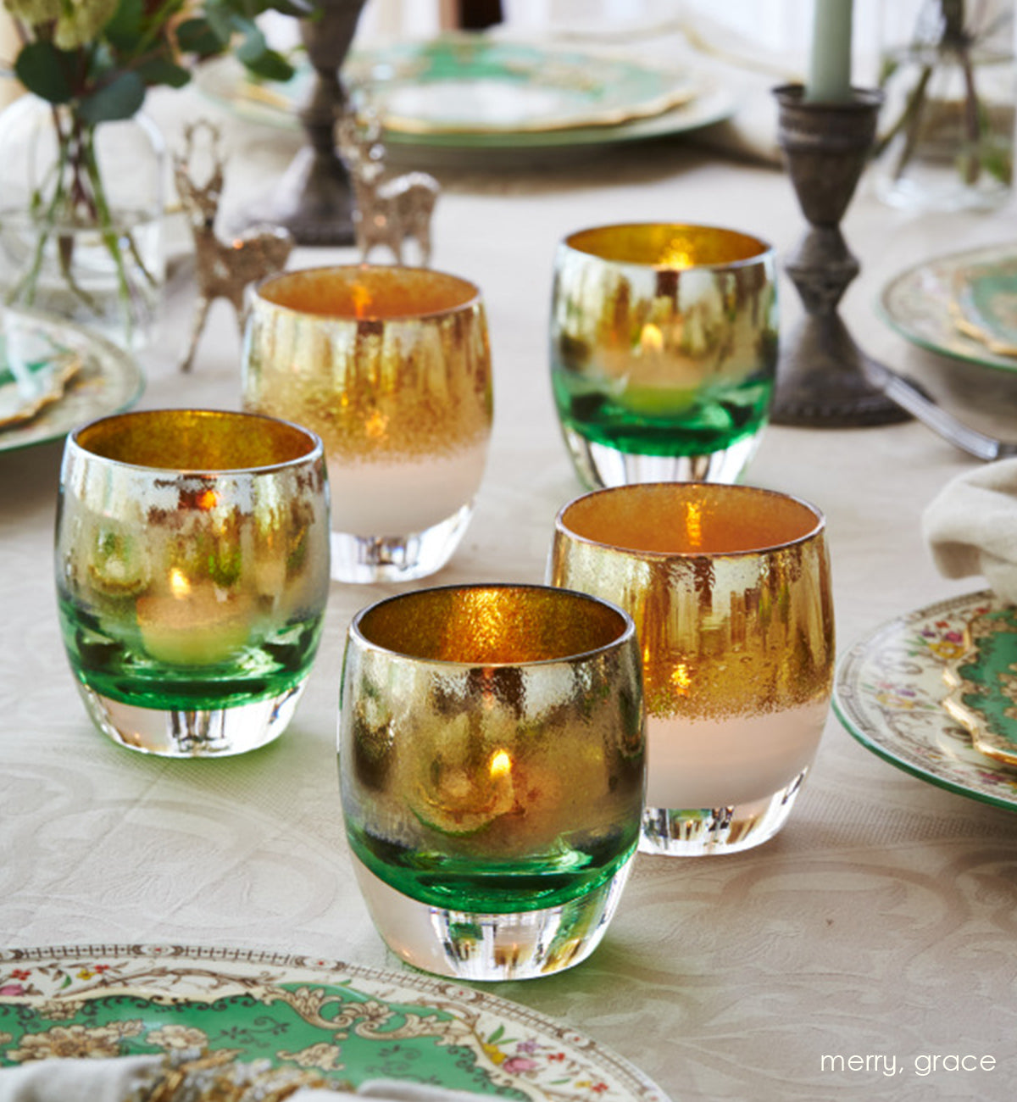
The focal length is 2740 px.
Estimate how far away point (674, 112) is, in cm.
136.9
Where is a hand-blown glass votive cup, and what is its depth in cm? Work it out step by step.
Location: (491, 774)
Edges: (491, 585), (491, 979)
Span in pixels = 979 - 585 = 394 px
Physical span: about 9.2 cm
Depth = focal length * physical span / span in pixels = 2740 * 9.2 / 394 = 64.0 cm
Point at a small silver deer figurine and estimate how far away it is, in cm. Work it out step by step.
Location: (215, 252)
Edges: (199, 119), (241, 335)
Span in pixels = sqrt((241 - 199)^2 + (335 - 119)^2) = 220 px
Physical span: about 8.4 cm
Depth = focal length * physical span / span in pixels = 2740 * 8.4 / 220 = 104.6 cm
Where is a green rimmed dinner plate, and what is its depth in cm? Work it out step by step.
Location: (492, 98)
Edges: (202, 89), (735, 102)
Span in pixels = sqrt((735 - 202)^2 + (102 - 89)^2) = 533 px
Physical span: about 26.8 cm
Depth = focal length * physical span / span in pixels = 2740 * 26.8 / 533 = 137.8 cm
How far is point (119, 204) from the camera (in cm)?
107.6
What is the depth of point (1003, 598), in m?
0.783
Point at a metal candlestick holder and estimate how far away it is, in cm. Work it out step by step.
Location: (826, 264)
Edges: (823, 105), (826, 425)
Span in pixels = sqrt((826 - 823)^2 + (425 - 105)^2) = 320 px
Physical span: about 11.8 cm
Depth = focal length * physical span / span in pixels = 2740 * 11.8 / 320 = 101.0 cm
